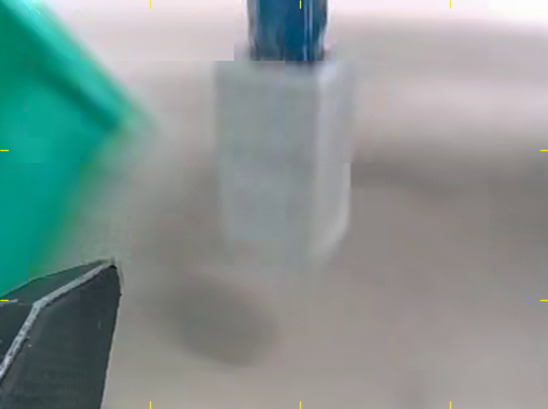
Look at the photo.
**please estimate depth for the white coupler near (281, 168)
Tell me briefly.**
Depth: 12.3 centimetres.

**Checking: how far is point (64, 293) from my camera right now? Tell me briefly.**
7.8 centimetres, roughly.

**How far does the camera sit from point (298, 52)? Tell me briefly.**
Approximately 11.6 centimetres.

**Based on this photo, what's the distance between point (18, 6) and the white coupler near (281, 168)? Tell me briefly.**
About 9.9 centimetres.

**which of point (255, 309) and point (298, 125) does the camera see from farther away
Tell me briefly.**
That's point (255, 309).

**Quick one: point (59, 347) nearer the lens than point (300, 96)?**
Yes

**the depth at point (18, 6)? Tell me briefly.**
About 17.4 centimetres.

